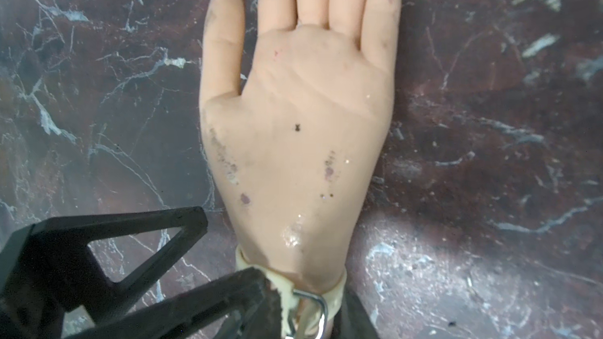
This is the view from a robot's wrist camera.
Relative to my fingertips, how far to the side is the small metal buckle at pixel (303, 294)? 0.3 cm left
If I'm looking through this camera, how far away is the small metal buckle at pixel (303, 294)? Roughly 10.9 cm
